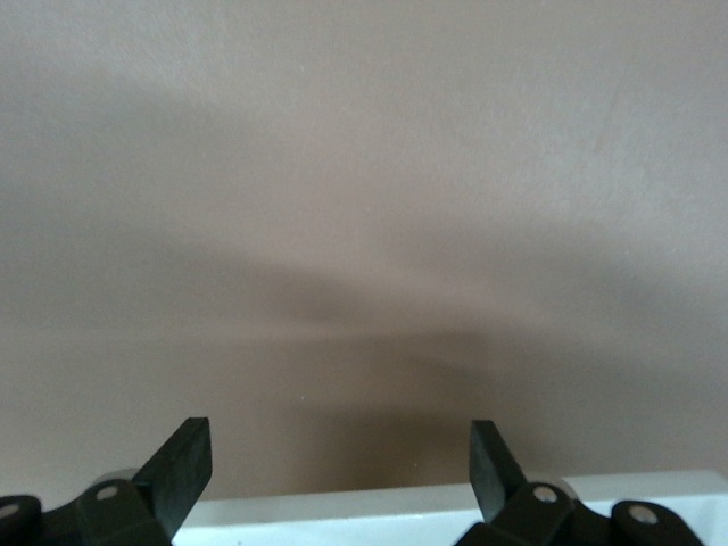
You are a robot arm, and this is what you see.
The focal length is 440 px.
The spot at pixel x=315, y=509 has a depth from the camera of 17.9 centimeters.
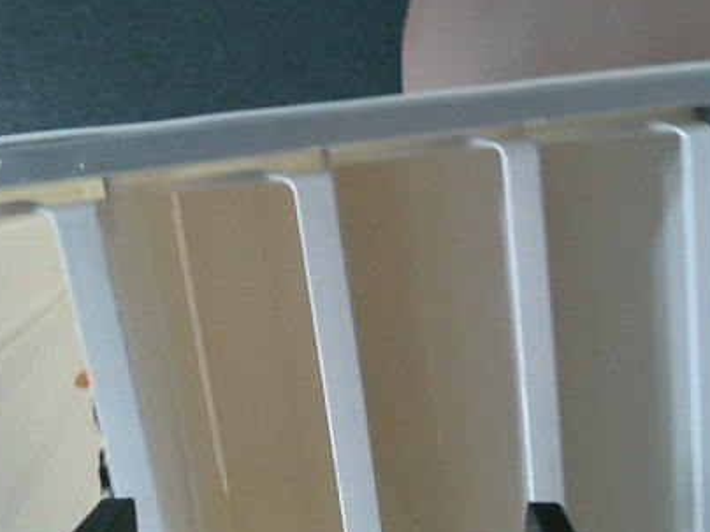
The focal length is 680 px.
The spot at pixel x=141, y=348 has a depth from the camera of 21.3 centimeters.
